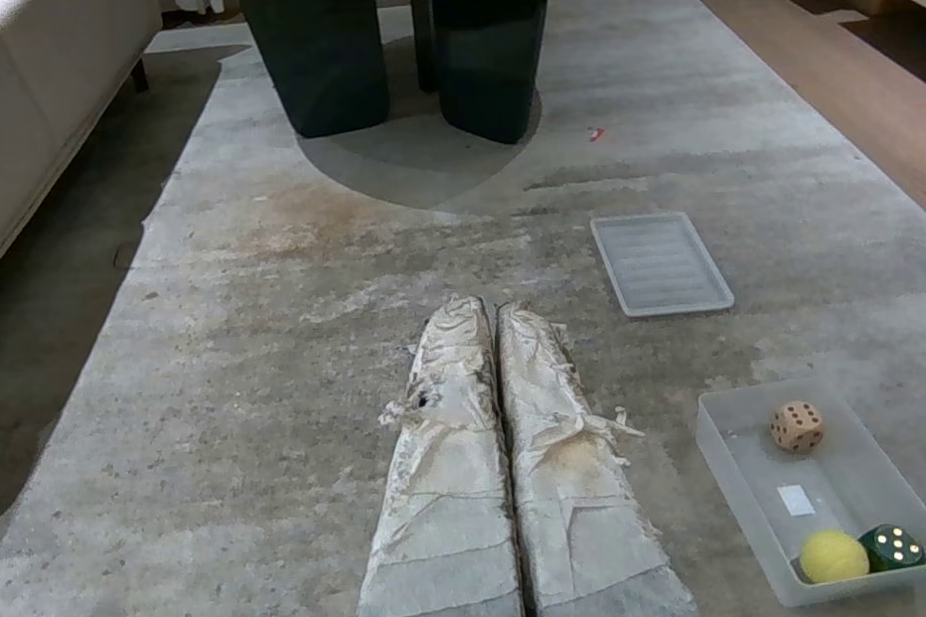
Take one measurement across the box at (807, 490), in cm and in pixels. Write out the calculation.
Physical span ≈ 19.6 cm
Opposite edges: (740, 526), (883, 451)
Span in the image = sqrt((883 - 740)^2 + (526 - 451)^2) = 161 px
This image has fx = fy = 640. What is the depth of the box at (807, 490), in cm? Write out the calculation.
Distance = focal length * physical span / span in the image = 640 * 19.6 / 161 = 77.9 cm
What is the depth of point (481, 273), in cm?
115.7
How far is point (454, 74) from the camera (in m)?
1.437
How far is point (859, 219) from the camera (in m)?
1.185
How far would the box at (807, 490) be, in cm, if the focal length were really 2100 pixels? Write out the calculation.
Distance = focal length * physical span / span in the image = 2100 * 19.6 / 161 = 255.7 cm
